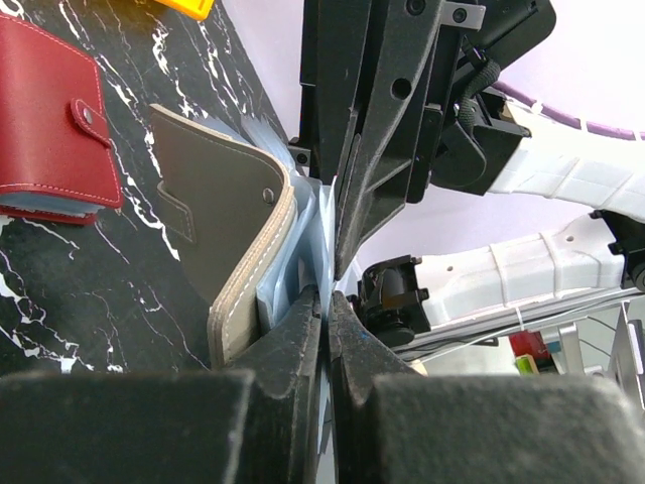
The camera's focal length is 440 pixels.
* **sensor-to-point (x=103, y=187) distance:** 26.0 cm
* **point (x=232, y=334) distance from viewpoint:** 9.5 cm
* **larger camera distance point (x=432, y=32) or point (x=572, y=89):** point (x=572, y=89)
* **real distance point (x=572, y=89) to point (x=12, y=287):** 68.4 cm
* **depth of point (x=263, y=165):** 14.2 cm
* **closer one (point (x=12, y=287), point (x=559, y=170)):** point (x=12, y=287)
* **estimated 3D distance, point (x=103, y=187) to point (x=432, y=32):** 20.1 cm
